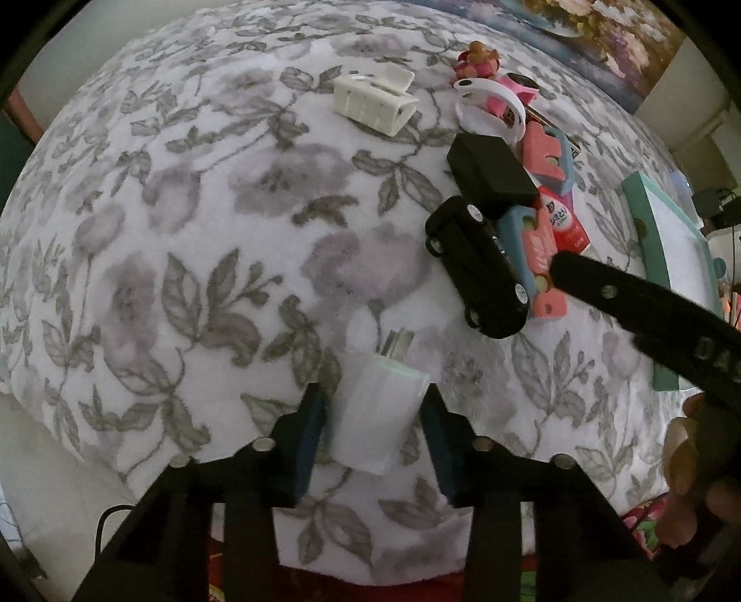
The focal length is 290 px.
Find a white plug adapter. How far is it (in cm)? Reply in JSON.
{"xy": [378, 415], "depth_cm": 10.0}
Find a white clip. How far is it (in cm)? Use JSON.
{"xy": [373, 100], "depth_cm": 14.3}
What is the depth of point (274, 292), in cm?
14.2
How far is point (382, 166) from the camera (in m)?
0.163
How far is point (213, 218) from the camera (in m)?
0.145
